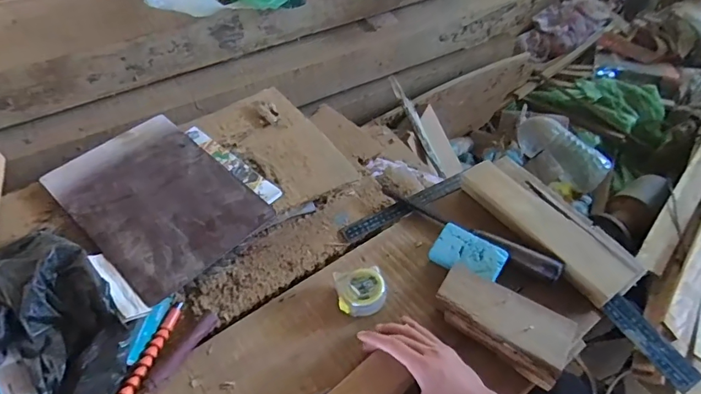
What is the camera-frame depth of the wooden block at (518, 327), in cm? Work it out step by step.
Edge pixels: (445, 275), (569, 364)
Physical span across the view ~ 20.1 cm
Span in the image = sqrt((569 - 445)**2 + (364 - 275)**2) = 153 px
Focal length ~ 440 px
Distance = focal length * physical span / span in the image = 440 * 20.1 / 153 = 57.8 cm
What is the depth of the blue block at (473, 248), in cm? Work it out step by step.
Edge pixels: (435, 240), (500, 273)
Physical span across the view ~ 10.8 cm
Span in the image = sqrt((500 - 435)**2 + (273 - 240)**2) = 73 px
Distance = focal length * physical span / span in the image = 440 * 10.8 / 73 = 65.1 cm
